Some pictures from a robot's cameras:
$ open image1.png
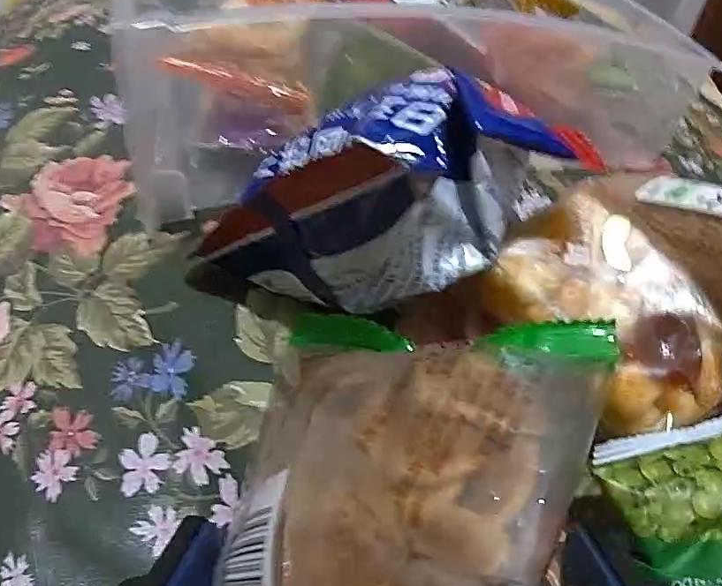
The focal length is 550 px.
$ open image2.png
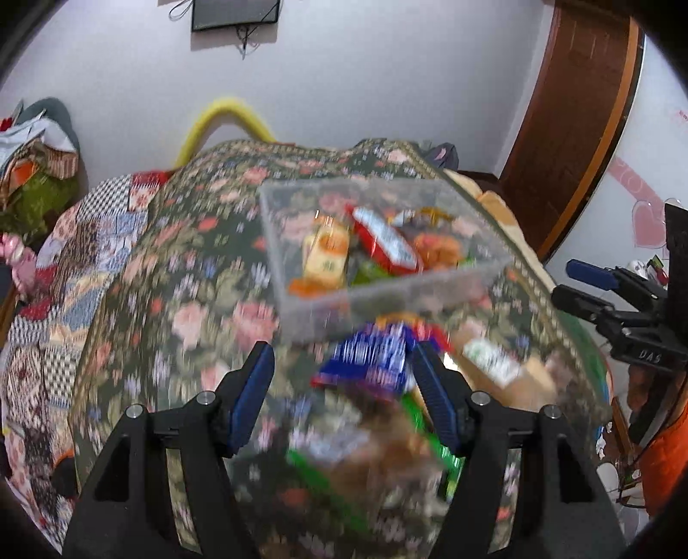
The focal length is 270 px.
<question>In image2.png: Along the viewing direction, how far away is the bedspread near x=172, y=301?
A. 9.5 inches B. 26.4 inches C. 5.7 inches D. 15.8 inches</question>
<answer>A</answer>
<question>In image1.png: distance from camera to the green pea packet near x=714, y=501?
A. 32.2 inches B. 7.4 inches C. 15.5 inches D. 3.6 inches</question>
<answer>D</answer>
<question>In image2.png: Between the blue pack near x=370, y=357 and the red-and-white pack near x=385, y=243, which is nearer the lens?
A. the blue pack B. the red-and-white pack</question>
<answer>A</answer>
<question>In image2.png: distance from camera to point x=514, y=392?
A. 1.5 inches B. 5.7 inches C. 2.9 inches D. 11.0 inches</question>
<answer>B</answer>
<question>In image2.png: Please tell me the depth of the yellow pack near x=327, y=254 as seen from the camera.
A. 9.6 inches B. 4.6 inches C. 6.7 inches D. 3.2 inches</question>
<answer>A</answer>
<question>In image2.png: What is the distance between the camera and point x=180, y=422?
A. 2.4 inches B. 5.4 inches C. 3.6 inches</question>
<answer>A</answer>
